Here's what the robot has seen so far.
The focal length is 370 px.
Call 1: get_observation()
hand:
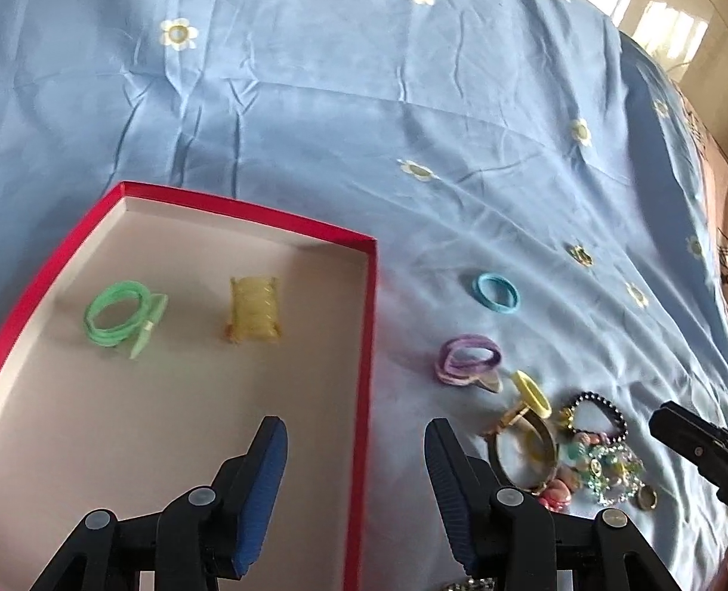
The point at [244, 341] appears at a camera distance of 8.3 in.
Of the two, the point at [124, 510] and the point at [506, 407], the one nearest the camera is the point at [124, 510].
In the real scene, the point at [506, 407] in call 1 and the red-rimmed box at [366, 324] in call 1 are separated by 4.4 in, point to point.
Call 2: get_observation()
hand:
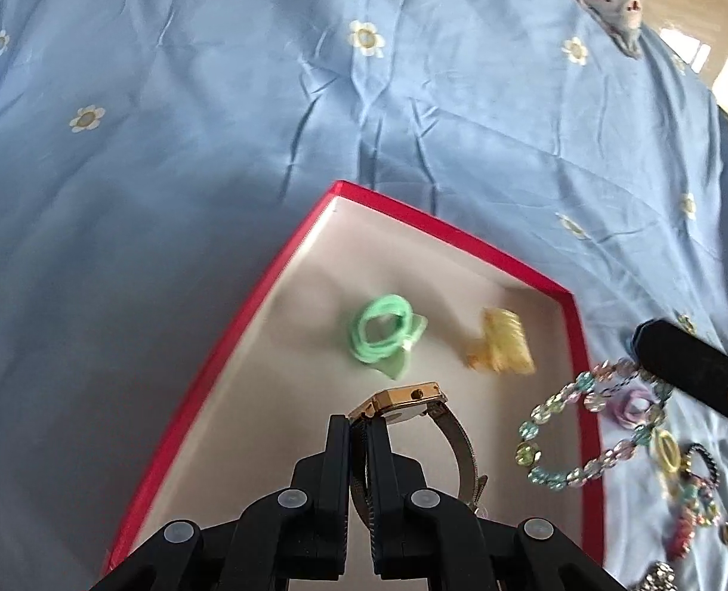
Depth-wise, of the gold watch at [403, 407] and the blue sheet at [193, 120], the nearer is the gold watch.
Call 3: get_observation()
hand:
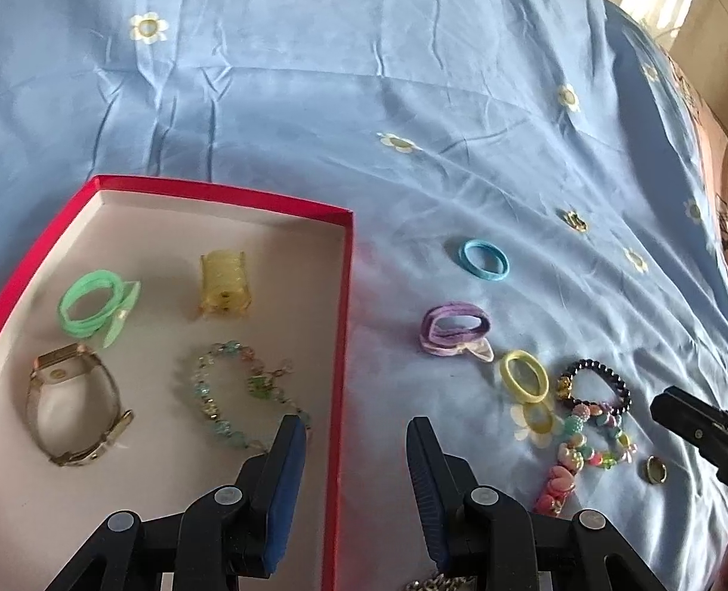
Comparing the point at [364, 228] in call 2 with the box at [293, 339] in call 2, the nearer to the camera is the box at [293, 339] in call 2.
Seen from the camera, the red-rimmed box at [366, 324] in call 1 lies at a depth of 8.9 in.
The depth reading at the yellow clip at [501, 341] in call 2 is 8.1 in.
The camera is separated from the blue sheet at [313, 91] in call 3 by 15.2 in.
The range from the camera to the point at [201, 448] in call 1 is 6.3 in.
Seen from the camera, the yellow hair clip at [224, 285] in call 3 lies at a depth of 7.5 in.
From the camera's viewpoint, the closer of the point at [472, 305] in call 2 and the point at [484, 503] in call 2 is the point at [484, 503] in call 2.
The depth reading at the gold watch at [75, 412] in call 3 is 5.6 in.
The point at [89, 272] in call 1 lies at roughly 8.1 in from the camera.
